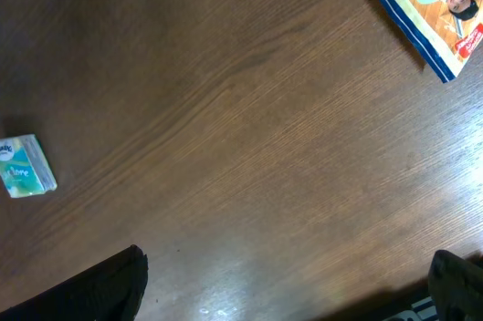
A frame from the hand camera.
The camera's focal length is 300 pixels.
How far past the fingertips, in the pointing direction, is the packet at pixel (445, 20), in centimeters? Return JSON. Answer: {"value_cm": 18.7}
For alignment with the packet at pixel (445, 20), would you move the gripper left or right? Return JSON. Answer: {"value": "right"}
